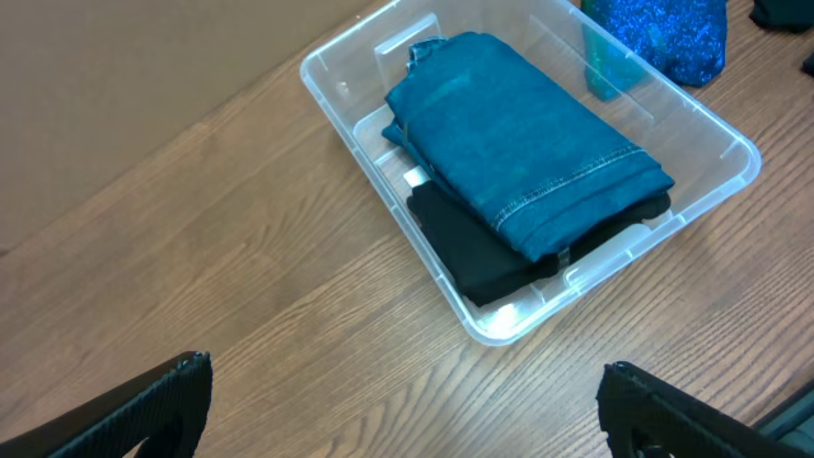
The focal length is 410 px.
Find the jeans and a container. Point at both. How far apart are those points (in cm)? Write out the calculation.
Jeans: at (547, 172), depth ≈ 39.8 cm
Container: at (351, 70), depth ≈ 51.1 cm
Difference in the image plane ≈ 24.9 cm
Depth difference = 51.1 - 39.8 = 11.3 cm
Straight-line distance = √(difference in the image plane² + depth difference²) = √(24.9² + 11.3²) = 27.3 cm
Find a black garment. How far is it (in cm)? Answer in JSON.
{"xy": [490, 269], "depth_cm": 40.6}
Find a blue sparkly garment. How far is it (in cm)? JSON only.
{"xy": [670, 31], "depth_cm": 48.8}
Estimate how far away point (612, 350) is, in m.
0.420
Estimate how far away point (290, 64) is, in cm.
67.3
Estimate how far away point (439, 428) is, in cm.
42.8
